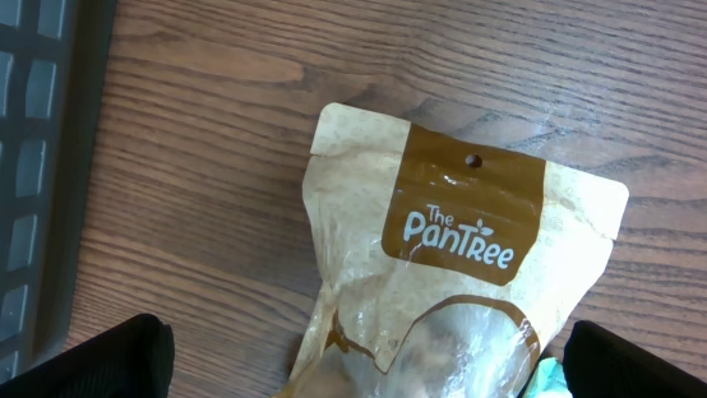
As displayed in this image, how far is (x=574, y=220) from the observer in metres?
0.192

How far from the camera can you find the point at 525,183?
192mm

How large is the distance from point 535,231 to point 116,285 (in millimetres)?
239

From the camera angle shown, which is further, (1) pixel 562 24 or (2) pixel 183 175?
(2) pixel 183 175

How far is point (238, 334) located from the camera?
0.244 meters

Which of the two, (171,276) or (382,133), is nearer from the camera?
(382,133)

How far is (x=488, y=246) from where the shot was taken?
18.3 cm

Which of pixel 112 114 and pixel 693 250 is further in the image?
pixel 112 114

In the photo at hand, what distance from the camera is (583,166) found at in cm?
20.0

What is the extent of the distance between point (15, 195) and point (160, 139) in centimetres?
7.2

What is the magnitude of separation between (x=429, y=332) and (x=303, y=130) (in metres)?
0.119

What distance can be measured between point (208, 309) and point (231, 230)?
0.166 feet

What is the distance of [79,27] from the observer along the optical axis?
0.662 feet

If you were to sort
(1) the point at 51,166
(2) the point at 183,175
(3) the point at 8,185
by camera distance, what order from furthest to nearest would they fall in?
(2) the point at 183,175
(1) the point at 51,166
(3) the point at 8,185

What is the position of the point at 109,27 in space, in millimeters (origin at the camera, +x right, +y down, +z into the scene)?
(-134, -94, 227)

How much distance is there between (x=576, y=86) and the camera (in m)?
0.196

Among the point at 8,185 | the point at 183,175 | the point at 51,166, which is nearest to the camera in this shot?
the point at 8,185

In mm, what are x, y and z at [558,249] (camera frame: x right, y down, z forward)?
(96, 24, 190)

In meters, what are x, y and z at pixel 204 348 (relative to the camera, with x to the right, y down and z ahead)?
(-0.088, 0.089, 0.249)

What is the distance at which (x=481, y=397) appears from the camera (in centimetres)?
20.0

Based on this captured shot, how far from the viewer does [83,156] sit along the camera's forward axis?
0.766ft

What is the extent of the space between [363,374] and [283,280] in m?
0.074

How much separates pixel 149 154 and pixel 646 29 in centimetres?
26.4
